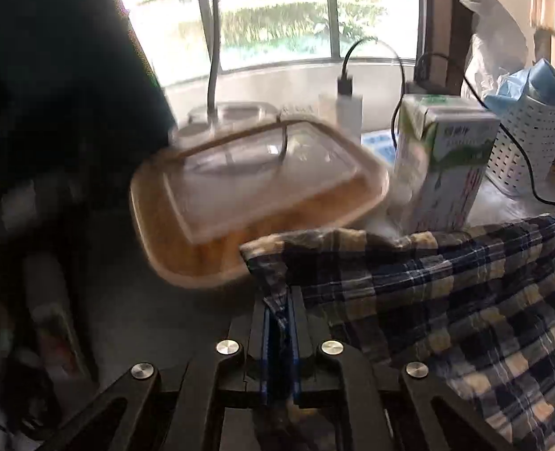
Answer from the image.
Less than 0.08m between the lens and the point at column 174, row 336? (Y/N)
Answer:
N.
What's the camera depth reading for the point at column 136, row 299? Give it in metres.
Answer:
The point at column 136, row 299 is at a depth of 0.180m.
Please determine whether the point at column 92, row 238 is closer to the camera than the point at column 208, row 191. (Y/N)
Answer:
N.
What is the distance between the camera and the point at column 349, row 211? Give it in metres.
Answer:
The camera sees the point at column 349, row 211 at a depth of 0.155m.
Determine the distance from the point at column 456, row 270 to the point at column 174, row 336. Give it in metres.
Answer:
The straight-line distance between the point at column 456, row 270 and the point at column 174, row 336 is 0.177m.
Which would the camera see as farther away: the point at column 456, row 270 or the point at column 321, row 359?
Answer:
Checking the point at column 456, row 270 against the point at column 321, row 359, the farther from the camera turns out to be the point at column 456, row 270.
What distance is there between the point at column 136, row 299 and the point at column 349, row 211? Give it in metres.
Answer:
Measured point to point, the point at column 136, row 299 and the point at column 349, row 211 are 0.162m apart.
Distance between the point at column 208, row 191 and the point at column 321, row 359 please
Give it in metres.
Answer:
Straight-line distance, the point at column 208, row 191 to the point at column 321, row 359: 0.114m.
